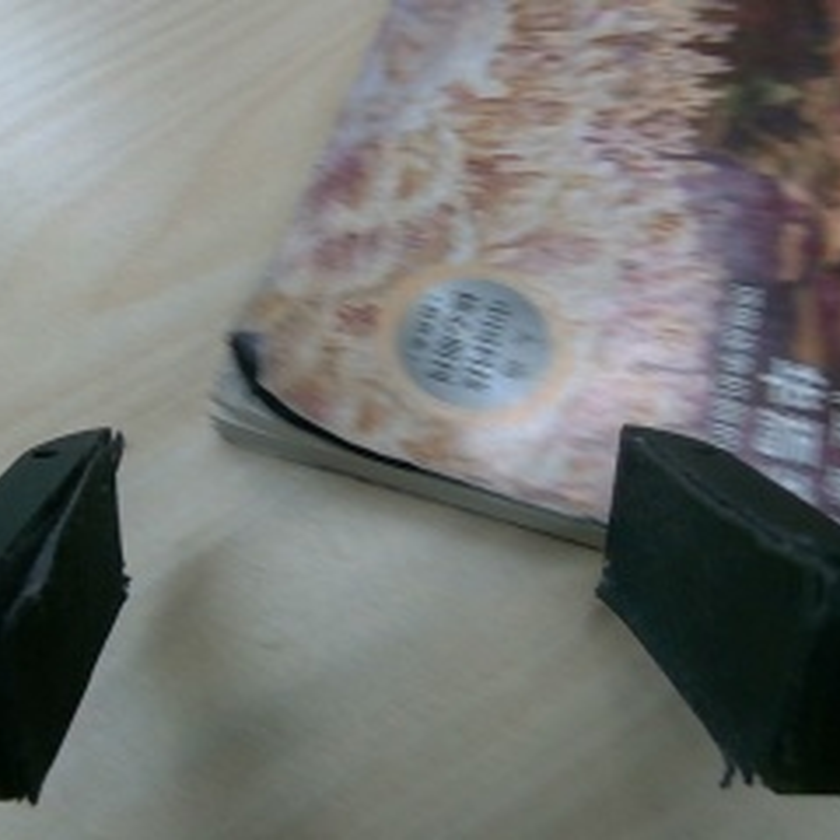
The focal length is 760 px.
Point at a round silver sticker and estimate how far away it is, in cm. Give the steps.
Position in the image: (474, 334)
Edge pixels: (400, 344), (551, 344)
Span in pixels = 551 − 400 = 151 px
Actual span ≈ 2.3 cm
Depth = focal length × actual span ÷ span in pixels = 760 × 2.3 ÷ 151 = 11.6 cm
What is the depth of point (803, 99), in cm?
13.2
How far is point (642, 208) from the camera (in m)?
0.127
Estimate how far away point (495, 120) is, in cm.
13.9
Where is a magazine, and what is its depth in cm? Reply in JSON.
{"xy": [670, 218], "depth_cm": 12.6}
